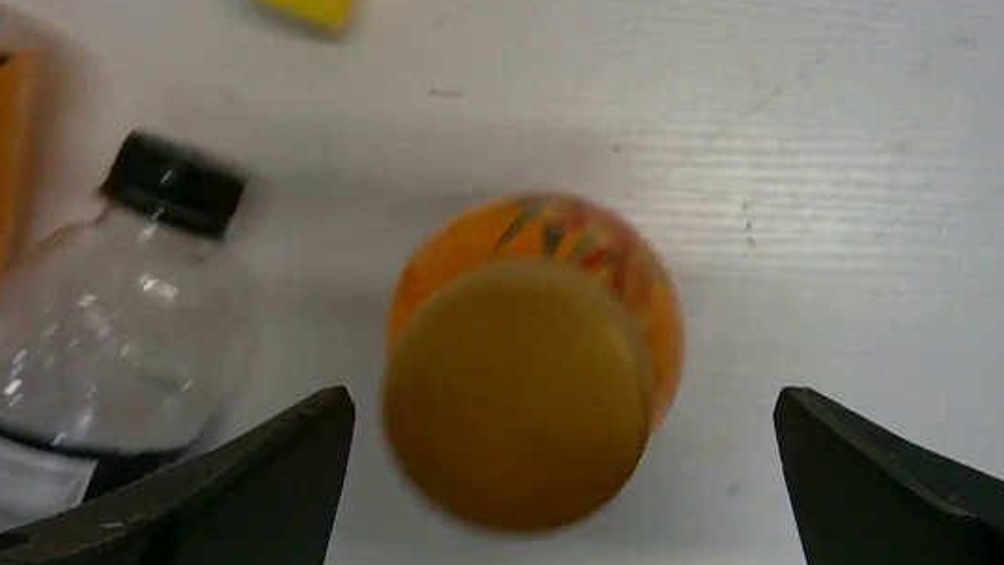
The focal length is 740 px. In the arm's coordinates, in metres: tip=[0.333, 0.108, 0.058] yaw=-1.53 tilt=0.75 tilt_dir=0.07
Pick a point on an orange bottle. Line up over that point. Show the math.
Orange bottle: at (534, 323)
Spot straight below the gripper: (560, 407)
Error right in the image ~ -0.002 m
Error up in the image ~ 0.023 m
Image right, in the arm's axes = (cos(yaw), sin(yaw)) = (cos(-1.53), sin(-1.53)) = (0.041, -0.999)
Image up, in the arm's axes = (-sin(yaw), cos(yaw)) = (0.999, 0.041)
Move = error right * image right + error up * image up = -0.002 * (0.041, -0.999) + 0.023 * (0.999, 0.041) = (0.023, 0.003) m
Goal = tip + move = (0.333, 0.108) + (0.023, 0.003) = (0.356, 0.111) m
Distance to move = sqrt(0.023**2 + 0.003**2) = 0.023 m
Lined up before moving (within 0.02 m)? 0.023 >= 0.02, so no
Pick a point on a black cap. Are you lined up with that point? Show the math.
Black cap: at (170, 183)
Spot straight below the gripper: (560, 407)
Error right in the image ~ -0.097 m
Error up in the image ~ 0.048 m
Image right, in the arm's axes = (cos(yaw), sin(yaw)) = (cos(-1.53), sin(-1.53)) = (0.041, -0.999)
Image up, in the arm's axes = (-sin(yaw), cos(yaw)) = (0.999, 0.041)
Move = error right * image right + error up * image up = -0.097 * (0.041, -0.999) + 0.048 * (0.999, 0.041) = (0.044, 0.099) m
Goal = tip + move = (0.333, 0.108) + (0.044, 0.099) = (0.377, 0.207) m
Distance to move = sqrt(0.044**2 + 0.099**2) = 0.108 m
Lined up (within 0.02 m)? 0.108 >= 0.02, so no
